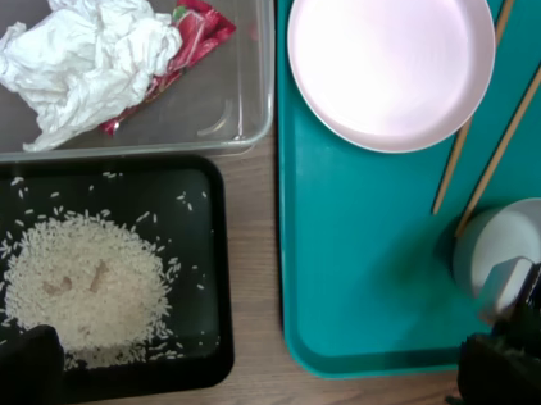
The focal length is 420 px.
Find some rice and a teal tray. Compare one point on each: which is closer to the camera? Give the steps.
Rice: at (86, 277), depth ~ 35.1 cm
Teal tray: at (380, 315), depth ~ 38.8 cm
Compare the depths: 35.1 < 38.8
Closer to the camera: rice
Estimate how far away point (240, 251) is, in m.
0.370
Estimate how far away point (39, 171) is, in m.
0.337
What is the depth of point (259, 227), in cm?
37.1
